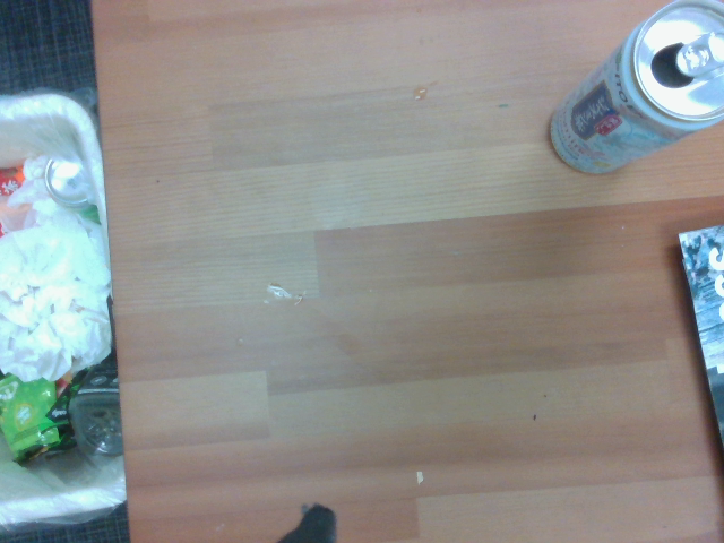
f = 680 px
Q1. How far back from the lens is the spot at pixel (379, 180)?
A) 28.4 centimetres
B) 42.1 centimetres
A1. B

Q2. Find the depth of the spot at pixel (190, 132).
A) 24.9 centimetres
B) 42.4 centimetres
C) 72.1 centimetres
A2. B

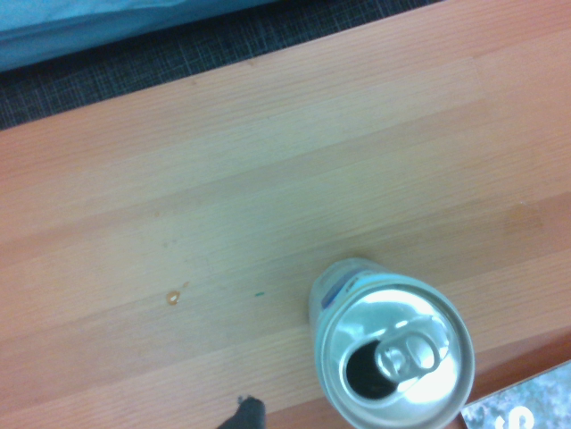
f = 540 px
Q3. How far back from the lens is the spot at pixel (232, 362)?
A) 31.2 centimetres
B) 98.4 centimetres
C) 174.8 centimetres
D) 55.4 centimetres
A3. A

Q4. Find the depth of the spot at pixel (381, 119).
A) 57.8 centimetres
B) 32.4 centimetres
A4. B

